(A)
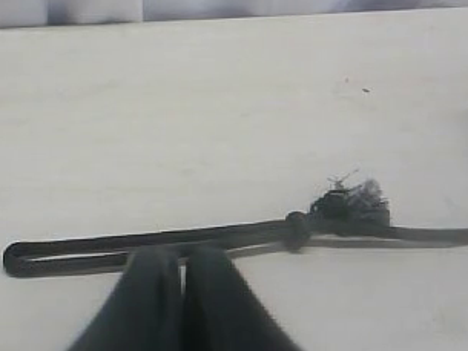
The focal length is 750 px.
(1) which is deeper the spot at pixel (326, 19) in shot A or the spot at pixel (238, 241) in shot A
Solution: the spot at pixel (326, 19) in shot A
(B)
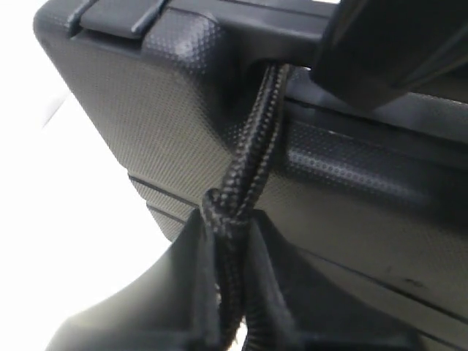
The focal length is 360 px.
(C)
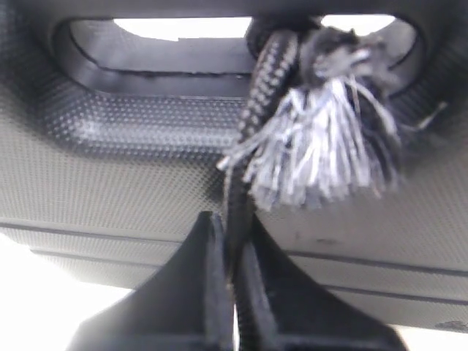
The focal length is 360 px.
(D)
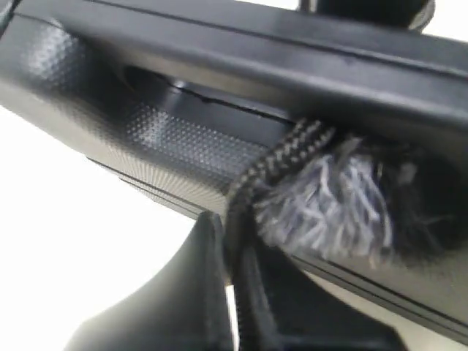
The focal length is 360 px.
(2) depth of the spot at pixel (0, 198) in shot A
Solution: 47 centimeters
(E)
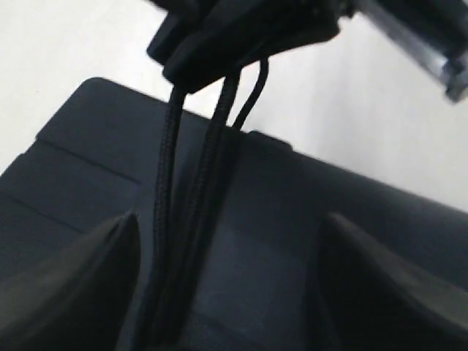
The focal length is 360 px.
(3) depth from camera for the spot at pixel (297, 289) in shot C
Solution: 7 centimeters
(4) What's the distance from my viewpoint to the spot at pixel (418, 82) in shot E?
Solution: 30 centimeters
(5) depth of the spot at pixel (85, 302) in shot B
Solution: 34 centimeters
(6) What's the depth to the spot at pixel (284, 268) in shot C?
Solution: 8 centimeters
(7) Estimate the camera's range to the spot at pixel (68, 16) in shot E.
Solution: 37 centimeters
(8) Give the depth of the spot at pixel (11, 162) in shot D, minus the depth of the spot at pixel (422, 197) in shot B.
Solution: 31 centimeters
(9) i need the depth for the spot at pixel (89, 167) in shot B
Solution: 43 centimeters
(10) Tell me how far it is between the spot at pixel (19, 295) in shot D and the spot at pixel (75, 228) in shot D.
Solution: 7 centimeters
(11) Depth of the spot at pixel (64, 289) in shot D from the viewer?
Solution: 33 centimeters
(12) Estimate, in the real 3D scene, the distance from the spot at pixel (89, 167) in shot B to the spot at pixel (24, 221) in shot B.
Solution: 9 centimeters
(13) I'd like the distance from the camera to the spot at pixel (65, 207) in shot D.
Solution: 37 centimeters
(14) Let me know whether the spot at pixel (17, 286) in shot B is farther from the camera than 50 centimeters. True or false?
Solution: false
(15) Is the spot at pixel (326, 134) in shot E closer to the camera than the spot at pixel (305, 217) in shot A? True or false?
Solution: true
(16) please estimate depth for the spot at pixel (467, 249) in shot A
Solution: 44 centimeters
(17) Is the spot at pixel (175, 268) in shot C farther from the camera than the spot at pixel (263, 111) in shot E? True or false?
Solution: false
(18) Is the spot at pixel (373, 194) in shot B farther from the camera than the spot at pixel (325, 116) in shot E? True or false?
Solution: false
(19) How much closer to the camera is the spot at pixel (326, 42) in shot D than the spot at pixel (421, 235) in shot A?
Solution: 37 centimeters
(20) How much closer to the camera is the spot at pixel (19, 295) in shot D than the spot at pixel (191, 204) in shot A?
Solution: 14 centimeters
